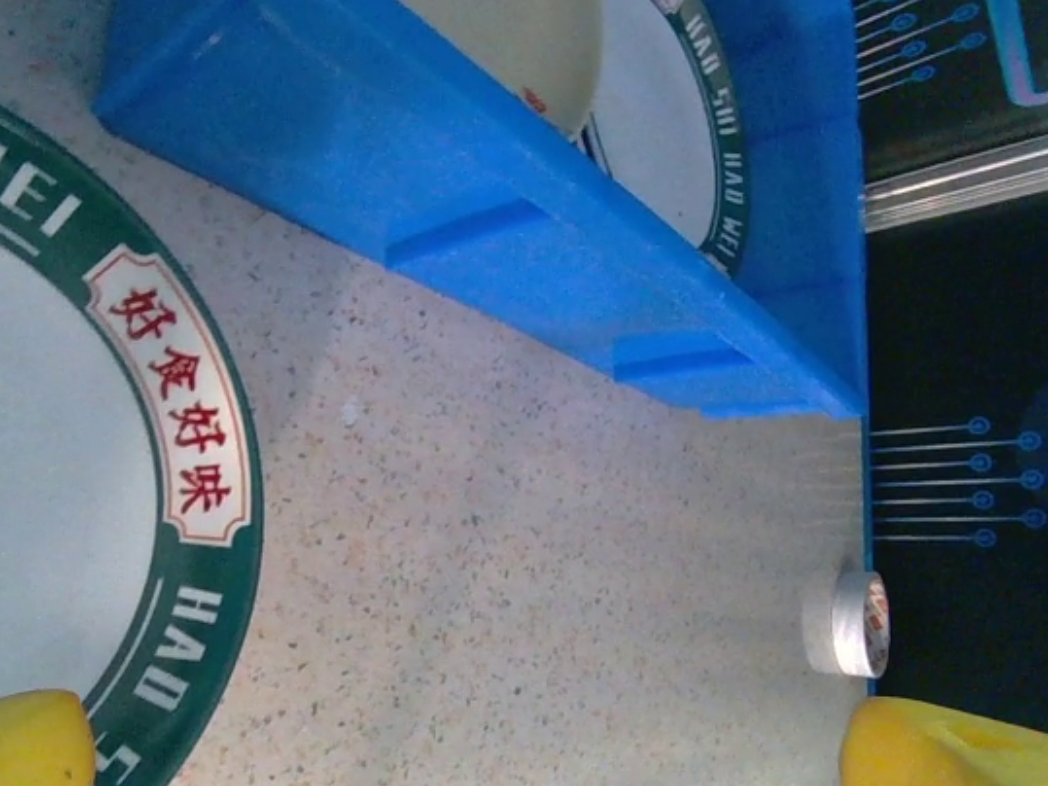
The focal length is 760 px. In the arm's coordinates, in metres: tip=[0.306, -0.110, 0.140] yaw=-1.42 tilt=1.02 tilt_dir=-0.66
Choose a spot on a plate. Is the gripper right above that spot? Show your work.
Plate: pixel (8, 479)
Spot straight below the gripper: (56, 658)
Gap right in the image ≈ -0.014 m
Gap up in the image ≈ 0.041 m
Image right, in the arm's axes = (cos(yaw), sin(yaw)) = (cos(-1.42), sin(-1.42)) = (0.150, -0.989)
Image up, in the arm's axes = (-sin(yaw), cos(yaw)) = (0.989, 0.150)
Move = gap right * image right + gap up * image up = -0.014 * (0.150, -0.989) + 0.041 * (0.989, 0.150) = (0.038, 0.020) m
Target = tip + move = (0.306, -0.110) + (0.038, 0.020) = (0.344, -0.090) m
Distance to move = sqrt(0.038^2 + 0.020^2) = 0.043 m
Lined up (within 0.02 m)? 0.043 >= 0.02, so no
